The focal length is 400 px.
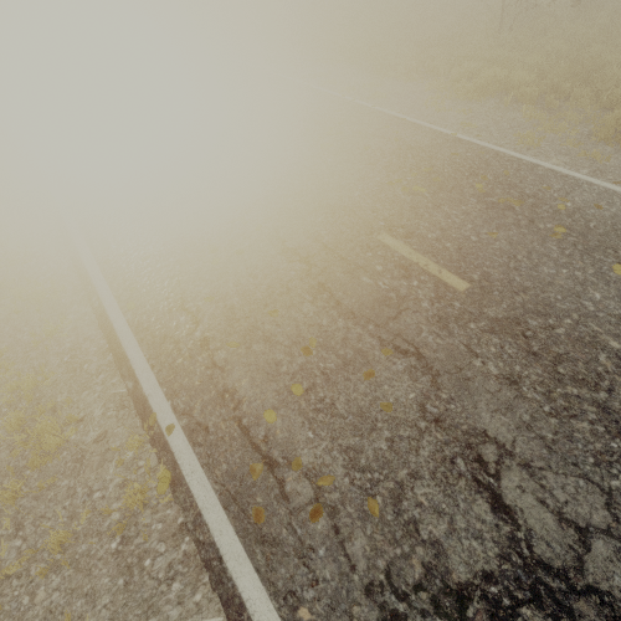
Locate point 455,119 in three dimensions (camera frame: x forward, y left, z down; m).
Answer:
(8.85, -3.34, -4.43)

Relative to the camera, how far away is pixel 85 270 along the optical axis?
6152mm

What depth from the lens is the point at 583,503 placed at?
326 centimetres

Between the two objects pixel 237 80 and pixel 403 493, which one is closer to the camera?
pixel 403 493

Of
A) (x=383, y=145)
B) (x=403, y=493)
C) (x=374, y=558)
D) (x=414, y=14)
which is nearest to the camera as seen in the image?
(x=374, y=558)

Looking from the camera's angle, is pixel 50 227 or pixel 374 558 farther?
pixel 50 227

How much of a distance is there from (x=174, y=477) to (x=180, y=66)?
572 inches

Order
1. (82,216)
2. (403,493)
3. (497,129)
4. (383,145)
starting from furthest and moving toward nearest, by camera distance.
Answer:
(497,129), (383,145), (82,216), (403,493)

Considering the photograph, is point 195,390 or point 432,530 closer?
point 432,530

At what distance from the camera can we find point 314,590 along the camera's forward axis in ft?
10.3

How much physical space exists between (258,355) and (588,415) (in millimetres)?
3252

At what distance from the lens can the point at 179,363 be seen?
469cm

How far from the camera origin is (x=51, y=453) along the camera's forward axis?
429 cm

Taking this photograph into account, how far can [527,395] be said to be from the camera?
389 centimetres

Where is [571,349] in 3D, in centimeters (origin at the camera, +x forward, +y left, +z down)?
(416, -270, 38)

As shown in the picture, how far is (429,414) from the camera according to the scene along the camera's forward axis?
153 inches

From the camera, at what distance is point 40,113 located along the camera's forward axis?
38.0ft

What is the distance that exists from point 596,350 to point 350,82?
406 inches

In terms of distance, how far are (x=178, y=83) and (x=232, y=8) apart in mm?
14152

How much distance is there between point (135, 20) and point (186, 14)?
4.93 metres

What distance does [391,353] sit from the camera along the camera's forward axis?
4.36 metres

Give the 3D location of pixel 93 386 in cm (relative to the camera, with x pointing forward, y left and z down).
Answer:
(478, 257, 88)

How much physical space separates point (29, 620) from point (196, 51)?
17.6m
